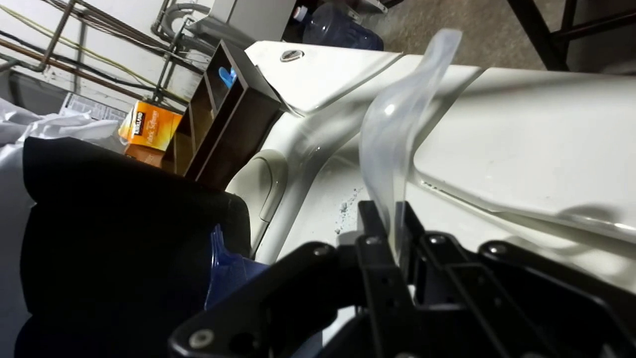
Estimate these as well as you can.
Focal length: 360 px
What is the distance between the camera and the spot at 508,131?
9.7 inches or so.

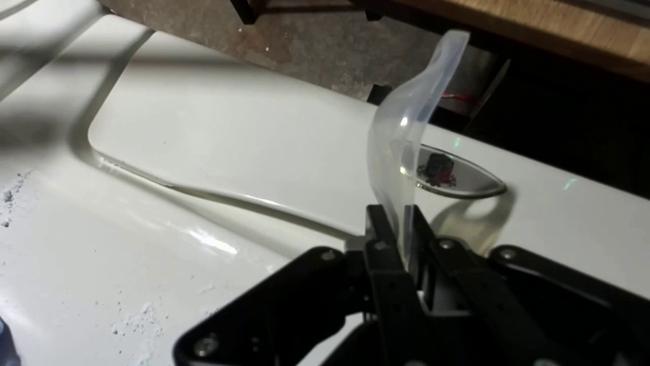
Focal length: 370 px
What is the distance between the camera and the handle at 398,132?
6.6 inches or so.

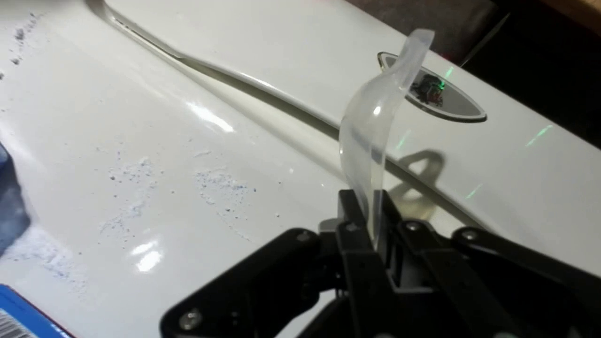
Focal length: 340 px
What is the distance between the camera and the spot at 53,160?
10.5 inches or so.

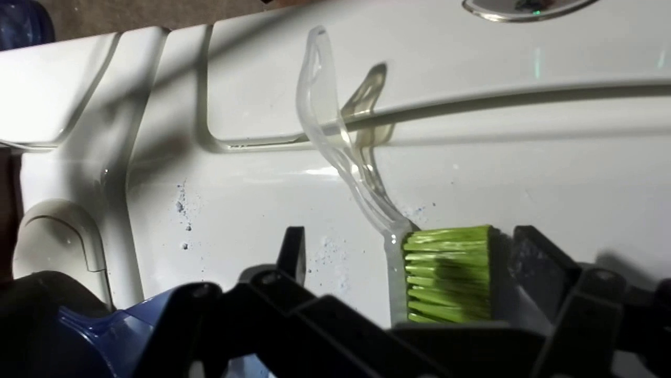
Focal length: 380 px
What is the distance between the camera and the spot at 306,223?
11.5 inches or so.

